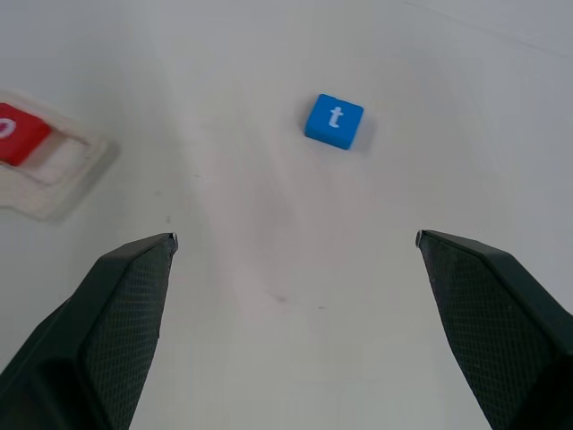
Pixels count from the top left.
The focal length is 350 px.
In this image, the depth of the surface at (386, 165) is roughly 0.221m.
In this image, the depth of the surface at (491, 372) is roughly 0.069m.
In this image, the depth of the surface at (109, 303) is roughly 0.064m.
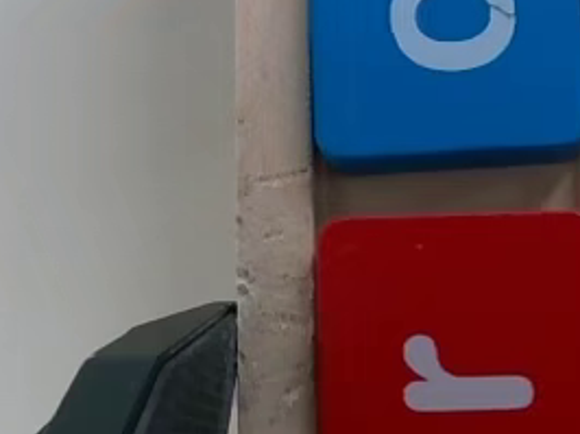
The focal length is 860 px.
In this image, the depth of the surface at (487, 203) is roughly 0.101m.
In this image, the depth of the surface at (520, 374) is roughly 0.090m.
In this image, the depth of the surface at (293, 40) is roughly 0.109m.
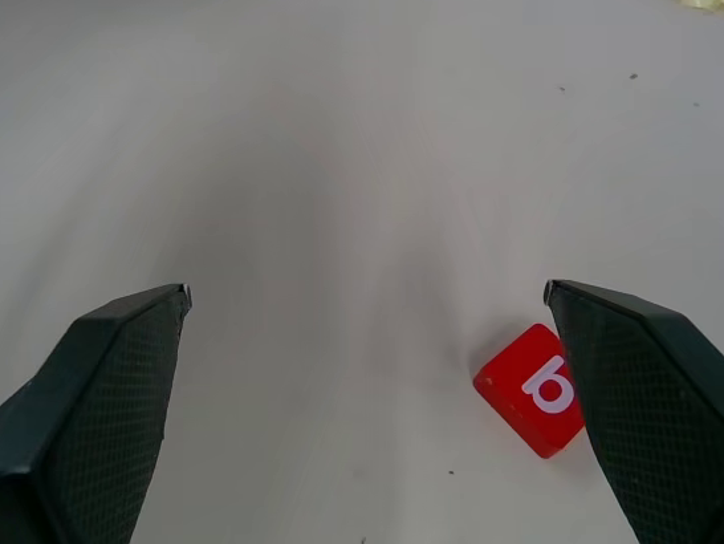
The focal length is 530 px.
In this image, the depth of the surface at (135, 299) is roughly 0.087m.
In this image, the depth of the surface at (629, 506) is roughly 0.077m.
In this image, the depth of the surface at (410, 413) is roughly 0.166m.
